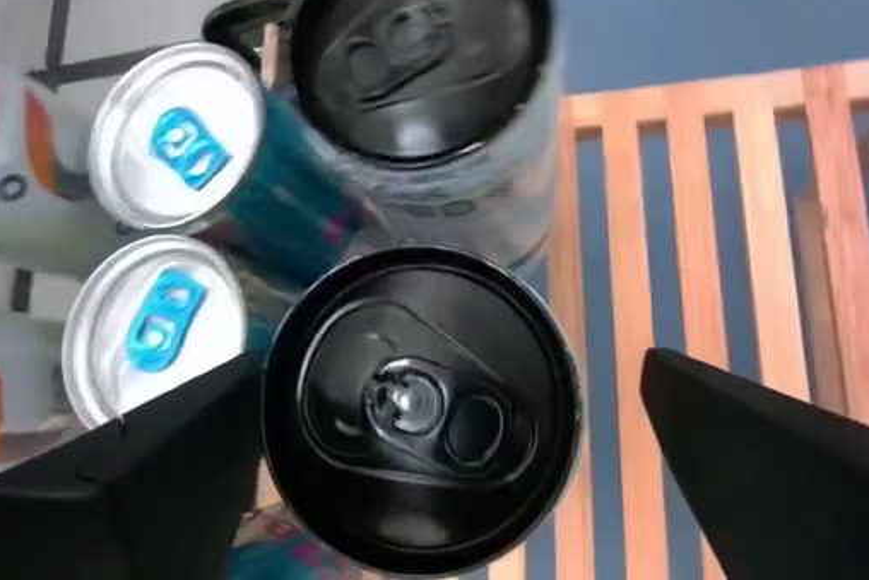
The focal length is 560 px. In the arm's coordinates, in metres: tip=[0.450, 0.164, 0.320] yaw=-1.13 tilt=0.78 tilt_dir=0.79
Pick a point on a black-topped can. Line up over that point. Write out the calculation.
Black-topped can: pixel (419, 413)
Spot straight below the gripper: (460, 374)
Gap right in the picture ≈ -0.004 m
Gap up in the picture ≈ -0.009 m
Picture right, in the arm's axes = (cos(yaw), sin(yaw)) = (cos(-1.13), sin(-1.13)) = (0.427, -0.904)
Picture up, in the arm's axes = (-sin(yaw), cos(yaw)) = (0.904, 0.427)
Move = gap right × picture right + gap up × picture up = -0.004 × (0.427, -0.904) + (-0.009) × (0.904, 0.427) = (-0.010, 0.000) m
Goal = tip + move = (0.450, 0.164) + (-0.010, 0.000) = (0.440, 0.164) m
Distance to move = √((-0.010)² + 0.000²) = 0.010 m
Already lined up (within 0.02 m)? 0.010 < 0.02, so yes
